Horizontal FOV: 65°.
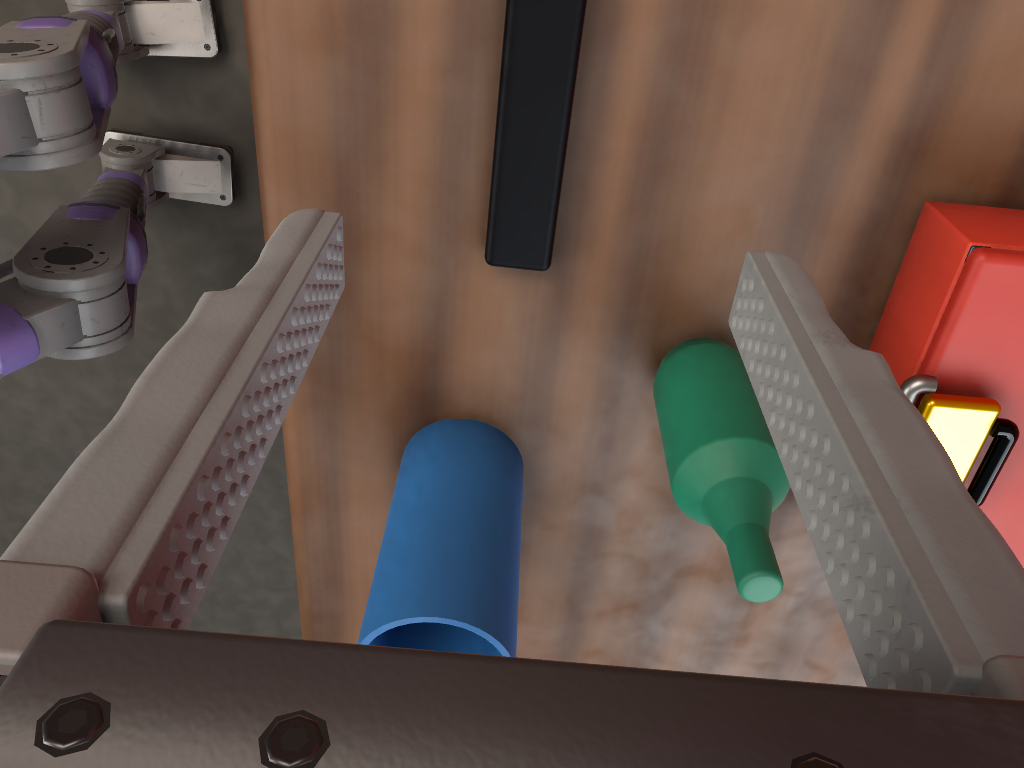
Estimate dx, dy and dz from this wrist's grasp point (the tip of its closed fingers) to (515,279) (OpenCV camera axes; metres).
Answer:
(-0.004, -0.025, 0.208)

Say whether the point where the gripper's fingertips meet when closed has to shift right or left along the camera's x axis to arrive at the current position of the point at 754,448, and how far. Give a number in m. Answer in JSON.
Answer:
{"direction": "right", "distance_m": 0.088}

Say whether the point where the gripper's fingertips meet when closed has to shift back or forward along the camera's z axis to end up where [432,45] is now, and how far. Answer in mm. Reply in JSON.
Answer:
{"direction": "forward", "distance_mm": 154}

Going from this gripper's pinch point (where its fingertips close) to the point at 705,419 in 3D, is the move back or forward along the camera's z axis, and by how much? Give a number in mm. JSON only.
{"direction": "forward", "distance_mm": 164}

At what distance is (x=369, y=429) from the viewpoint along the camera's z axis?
0.426m

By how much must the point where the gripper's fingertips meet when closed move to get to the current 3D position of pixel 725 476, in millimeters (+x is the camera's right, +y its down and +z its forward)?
(76, 59, 146)

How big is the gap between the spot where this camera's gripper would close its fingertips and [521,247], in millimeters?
190

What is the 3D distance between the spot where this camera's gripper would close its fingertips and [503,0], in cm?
18.9

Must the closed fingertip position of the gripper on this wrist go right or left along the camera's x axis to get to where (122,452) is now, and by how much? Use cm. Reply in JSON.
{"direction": "left", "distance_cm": 5.1}

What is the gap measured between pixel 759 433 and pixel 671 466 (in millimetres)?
38

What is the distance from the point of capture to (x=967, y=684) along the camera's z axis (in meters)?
0.080

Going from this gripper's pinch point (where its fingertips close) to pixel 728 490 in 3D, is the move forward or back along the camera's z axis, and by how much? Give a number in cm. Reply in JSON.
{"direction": "forward", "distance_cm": 14.3}

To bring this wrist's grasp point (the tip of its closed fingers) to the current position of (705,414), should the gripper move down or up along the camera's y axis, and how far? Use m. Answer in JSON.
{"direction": "down", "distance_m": 0.036}

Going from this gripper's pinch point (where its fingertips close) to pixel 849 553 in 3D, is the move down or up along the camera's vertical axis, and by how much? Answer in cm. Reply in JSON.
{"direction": "down", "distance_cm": 4.5}

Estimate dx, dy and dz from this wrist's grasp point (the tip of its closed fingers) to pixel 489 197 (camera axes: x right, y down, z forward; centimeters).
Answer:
(-1.6, -5.6, 17.9)

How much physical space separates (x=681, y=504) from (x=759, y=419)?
0.154ft

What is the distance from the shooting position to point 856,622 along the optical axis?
10.0 cm

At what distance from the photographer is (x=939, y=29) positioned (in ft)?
1.016

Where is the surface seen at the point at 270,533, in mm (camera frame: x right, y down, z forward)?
(-463, 287, 1554)

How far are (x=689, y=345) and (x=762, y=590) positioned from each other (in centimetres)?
13.1
